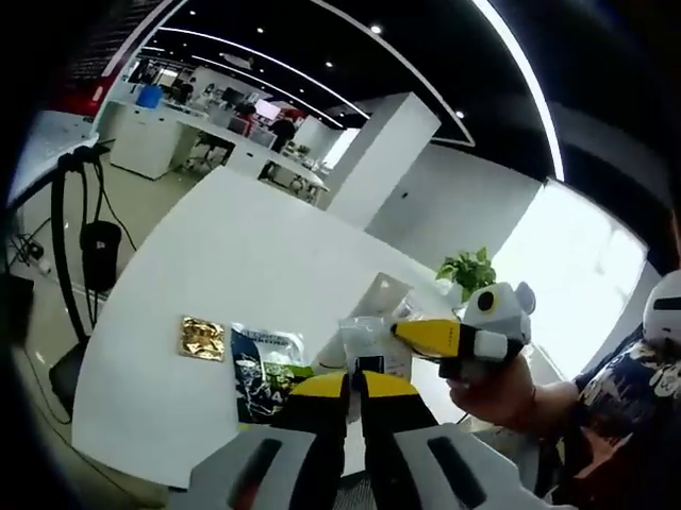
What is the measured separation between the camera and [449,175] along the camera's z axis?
2.95 m

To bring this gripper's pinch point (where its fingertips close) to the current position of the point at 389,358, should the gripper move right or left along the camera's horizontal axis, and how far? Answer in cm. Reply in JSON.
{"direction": "right", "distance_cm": 2.8}

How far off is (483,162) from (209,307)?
3490mm

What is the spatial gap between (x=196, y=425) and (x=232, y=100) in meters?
5.56

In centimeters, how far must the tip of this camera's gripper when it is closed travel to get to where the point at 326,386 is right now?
3.8

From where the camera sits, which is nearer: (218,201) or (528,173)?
(218,201)

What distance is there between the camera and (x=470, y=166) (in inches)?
106.55

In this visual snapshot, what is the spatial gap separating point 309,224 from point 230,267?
20.81 inches

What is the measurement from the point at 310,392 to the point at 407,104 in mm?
3178

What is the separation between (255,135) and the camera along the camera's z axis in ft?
9.17

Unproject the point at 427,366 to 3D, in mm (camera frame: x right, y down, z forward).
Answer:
(190, 245, 500)

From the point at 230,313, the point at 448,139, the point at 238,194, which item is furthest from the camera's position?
the point at 448,139

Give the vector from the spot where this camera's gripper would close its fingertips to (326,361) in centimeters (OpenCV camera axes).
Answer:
(-3.1, 7.6, 16.0)

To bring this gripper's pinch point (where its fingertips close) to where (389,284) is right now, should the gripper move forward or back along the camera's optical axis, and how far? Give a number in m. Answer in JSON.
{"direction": "forward", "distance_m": 0.122}

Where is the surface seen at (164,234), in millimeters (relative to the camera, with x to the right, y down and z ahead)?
(-361, -65, 320)

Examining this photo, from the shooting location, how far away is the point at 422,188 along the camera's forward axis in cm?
326.8

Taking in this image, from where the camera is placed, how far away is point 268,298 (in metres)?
0.39

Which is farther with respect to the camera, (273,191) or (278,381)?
(273,191)

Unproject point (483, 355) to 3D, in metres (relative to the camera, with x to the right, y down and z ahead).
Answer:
(0.101, 0.066, 0.140)

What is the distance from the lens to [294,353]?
31.1cm

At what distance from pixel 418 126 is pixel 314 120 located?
10.454 ft

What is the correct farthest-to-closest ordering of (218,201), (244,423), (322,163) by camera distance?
1. (322,163)
2. (218,201)
3. (244,423)

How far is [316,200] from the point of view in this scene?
9.178ft

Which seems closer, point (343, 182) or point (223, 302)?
point (223, 302)

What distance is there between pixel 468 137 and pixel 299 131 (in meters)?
3.83

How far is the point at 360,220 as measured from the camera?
3.06 m

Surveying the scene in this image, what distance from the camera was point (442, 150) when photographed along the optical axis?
3183 millimetres
